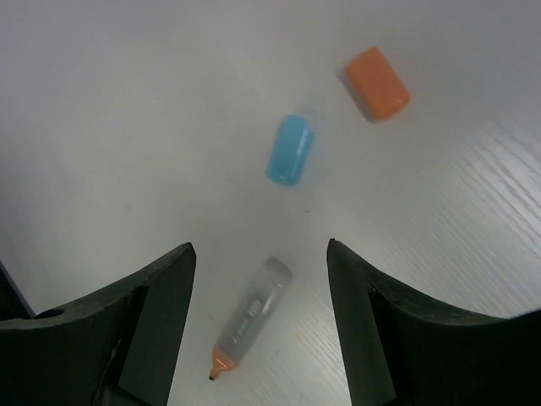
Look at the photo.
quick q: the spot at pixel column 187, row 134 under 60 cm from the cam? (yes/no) Yes
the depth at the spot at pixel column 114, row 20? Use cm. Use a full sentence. The range from the camera to the spot at pixel column 114, row 20 is 27.7 cm.
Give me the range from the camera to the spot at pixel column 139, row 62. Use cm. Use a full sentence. Along the camera's viewing axis, the spot at pixel column 139, row 62 is 27.0 cm out.
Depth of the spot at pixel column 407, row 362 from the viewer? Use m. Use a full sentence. The spot at pixel column 407, row 362 sits 0.062 m from the camera.
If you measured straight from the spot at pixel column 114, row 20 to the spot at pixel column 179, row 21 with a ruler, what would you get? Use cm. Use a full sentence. Taking depth into account, the spot at pixel column 114, row 20 and the spot at pixel column 179, row 21 are 6.6 cm apart.
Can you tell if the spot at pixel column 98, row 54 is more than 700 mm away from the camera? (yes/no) No
